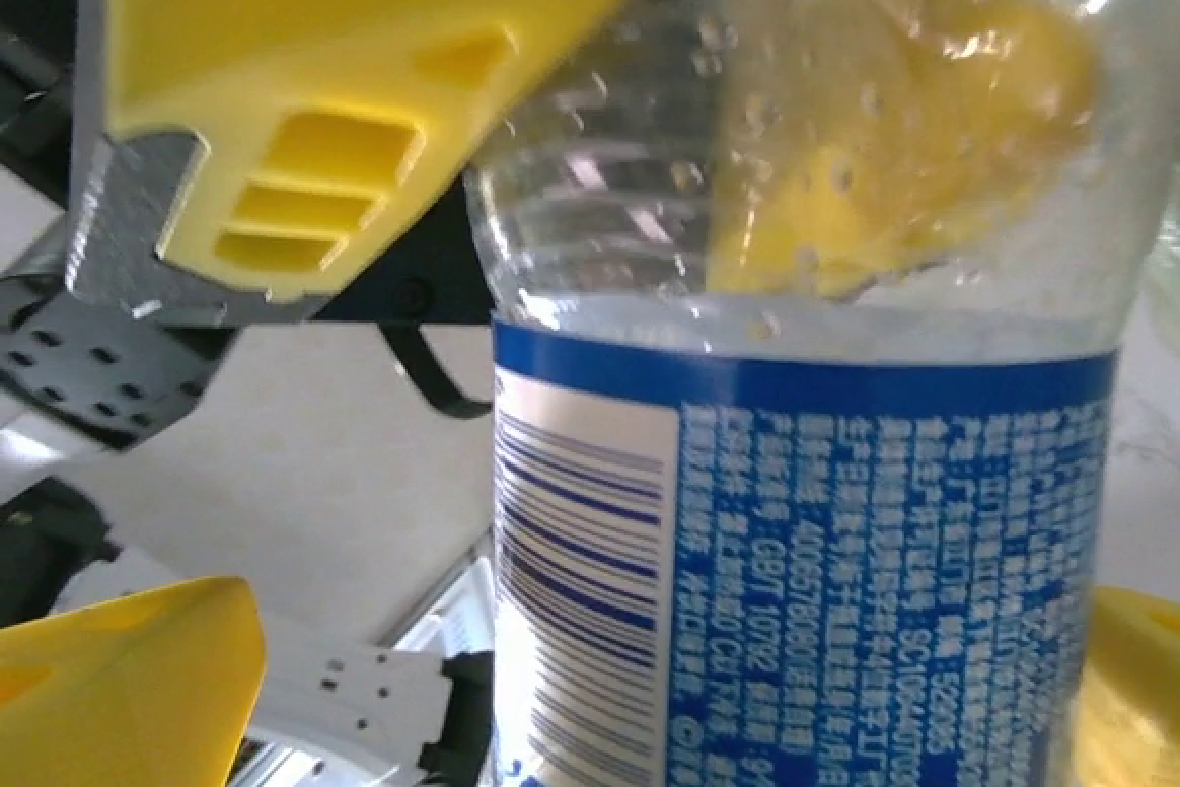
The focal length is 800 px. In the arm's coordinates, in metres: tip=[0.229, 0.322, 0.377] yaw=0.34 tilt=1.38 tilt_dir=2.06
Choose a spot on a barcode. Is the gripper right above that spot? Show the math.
Barcode: pixel (582, 603)
Going straight down, the gripper lands at: (653, 623)
Offset right in the image ~ 0.014 m, after correcting for the viewing angle (in raw pixels, the point is left of the landing spot)
Offset up in the image ~ -0.015 m, after correcting for the viewing angle (in raw pixels, the point is above the landing spot)
Image right, in the arm's axes = (cos(yaw), sin(yaw)) = (cos(0.34), sin(0.34)) = (0.943, 0.333)
Image up, in the arm's axes = (-sin(yaw), cos(yaw)) = (-0.333, 0.943)
Move = offset right * image right + offset up * image up = 0.014 * (0.943, 0.333) + (-0.015) * (-0.333, 0.943) = (0.018, -0.009) m
Goal = tip + move = (0.229, 0.322) + (0.018, -0.009) = (0.247, 0.313) m
Length of the move = sqrt(0.018**2 + (-0.009)**2) = 0.02012 m
Lined up (within 0.02 m)? 0.02012 >= 0.02, so no
